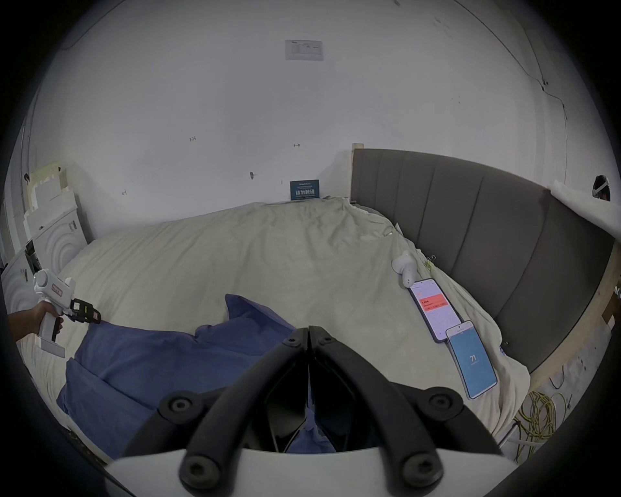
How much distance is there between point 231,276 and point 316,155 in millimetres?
860

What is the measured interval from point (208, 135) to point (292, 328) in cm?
107.9

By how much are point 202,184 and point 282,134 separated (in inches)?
21.67

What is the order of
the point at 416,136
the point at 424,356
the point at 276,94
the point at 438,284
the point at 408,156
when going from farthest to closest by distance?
1. the point at 416,136
2. the point at 276,94
3. the point at 408,156
4. the point at 438,284
5. the point at 424,356

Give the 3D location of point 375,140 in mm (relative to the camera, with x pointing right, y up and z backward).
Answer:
(414, 687, -994)

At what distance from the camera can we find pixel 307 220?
2.425ft

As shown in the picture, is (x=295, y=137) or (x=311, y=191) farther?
(x=311, y=191)

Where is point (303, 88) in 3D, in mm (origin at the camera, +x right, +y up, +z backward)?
(-39, 902, -778)

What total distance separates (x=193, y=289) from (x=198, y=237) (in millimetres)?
334

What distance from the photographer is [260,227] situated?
71.0 centimetres

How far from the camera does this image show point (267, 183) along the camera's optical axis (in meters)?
1.023

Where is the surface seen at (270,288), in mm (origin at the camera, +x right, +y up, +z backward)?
(-94, -92, -412)

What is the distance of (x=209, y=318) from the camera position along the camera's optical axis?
1.093 feet

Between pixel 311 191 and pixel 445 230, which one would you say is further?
pixel 311 191

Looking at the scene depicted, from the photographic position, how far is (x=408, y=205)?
1.720 ft

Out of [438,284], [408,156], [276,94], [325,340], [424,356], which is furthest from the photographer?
[276,94]

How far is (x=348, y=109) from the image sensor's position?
876 millimetres

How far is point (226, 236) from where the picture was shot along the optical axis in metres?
0.656

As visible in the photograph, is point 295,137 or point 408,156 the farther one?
point 295,137

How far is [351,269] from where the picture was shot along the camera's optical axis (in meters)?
0.458

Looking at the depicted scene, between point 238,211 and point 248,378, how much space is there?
0.963 meters

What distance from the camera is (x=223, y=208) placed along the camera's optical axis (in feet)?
3.391

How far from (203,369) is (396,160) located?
77.4 cm
